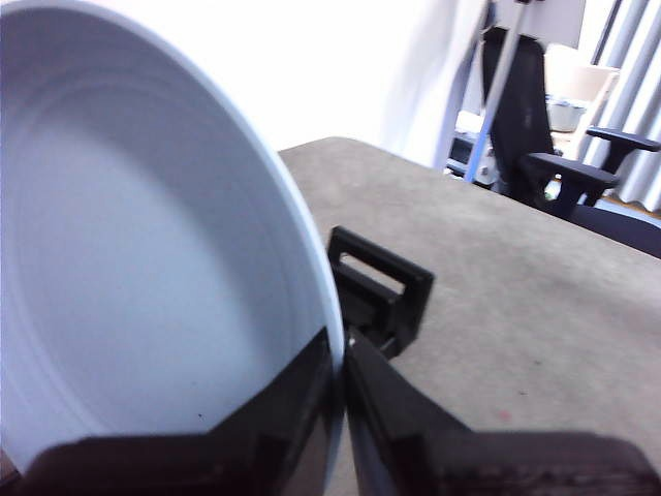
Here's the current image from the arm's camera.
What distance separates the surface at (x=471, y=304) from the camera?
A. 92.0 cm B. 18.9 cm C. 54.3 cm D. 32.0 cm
C.

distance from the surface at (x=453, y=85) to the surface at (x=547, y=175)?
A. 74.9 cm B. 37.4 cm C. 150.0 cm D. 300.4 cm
B.

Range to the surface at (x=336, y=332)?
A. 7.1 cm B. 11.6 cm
B.

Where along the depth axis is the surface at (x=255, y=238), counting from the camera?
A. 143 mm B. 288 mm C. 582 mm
A.

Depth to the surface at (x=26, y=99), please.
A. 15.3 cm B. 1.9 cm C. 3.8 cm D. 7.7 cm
A.

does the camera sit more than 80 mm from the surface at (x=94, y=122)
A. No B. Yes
B.

